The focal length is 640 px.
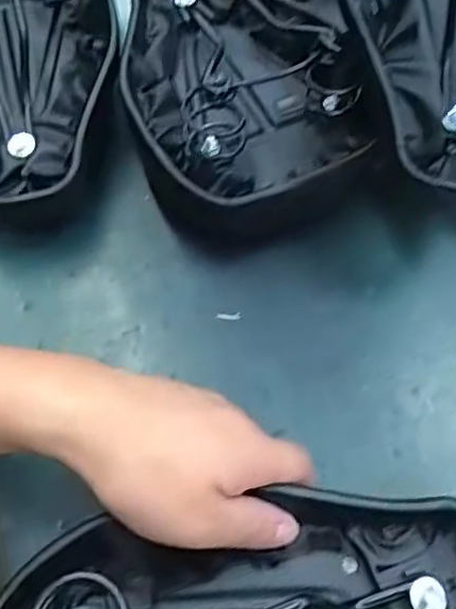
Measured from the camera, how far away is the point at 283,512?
1.159 ft

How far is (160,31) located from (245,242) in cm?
20.6

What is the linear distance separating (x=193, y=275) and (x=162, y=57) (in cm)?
19.7

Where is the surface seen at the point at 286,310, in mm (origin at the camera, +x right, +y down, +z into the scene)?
(42, 4, 465)

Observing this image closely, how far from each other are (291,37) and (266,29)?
39mm

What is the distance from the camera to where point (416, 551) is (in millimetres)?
363

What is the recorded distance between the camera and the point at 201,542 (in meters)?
0.318

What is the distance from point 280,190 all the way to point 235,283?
0.255 feet

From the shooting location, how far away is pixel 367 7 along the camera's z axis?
41.8 centimetres

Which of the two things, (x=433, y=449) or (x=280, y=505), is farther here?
(x=433, y=449)

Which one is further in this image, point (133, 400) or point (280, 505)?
point (280, 505)

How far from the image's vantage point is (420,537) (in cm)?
36.8

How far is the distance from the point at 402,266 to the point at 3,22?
1.279 feet

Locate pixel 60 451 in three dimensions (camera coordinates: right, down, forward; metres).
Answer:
(-0.077, 0.066, 0.309)

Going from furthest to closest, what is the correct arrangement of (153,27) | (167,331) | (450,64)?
1. (153,27)
2. (167,331)
3. (450,64)

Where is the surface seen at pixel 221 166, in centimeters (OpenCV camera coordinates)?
(-0.5, -10.1, 46.4)

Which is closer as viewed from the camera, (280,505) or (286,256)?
(280,505)

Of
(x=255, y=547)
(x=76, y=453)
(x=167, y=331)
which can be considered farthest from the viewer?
(x=167, y=331)

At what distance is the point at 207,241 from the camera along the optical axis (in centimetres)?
49.4

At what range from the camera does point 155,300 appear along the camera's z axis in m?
0.472

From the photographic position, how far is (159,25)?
21.08 inches

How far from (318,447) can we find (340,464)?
1.7 cm

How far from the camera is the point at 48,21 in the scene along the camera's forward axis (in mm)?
531
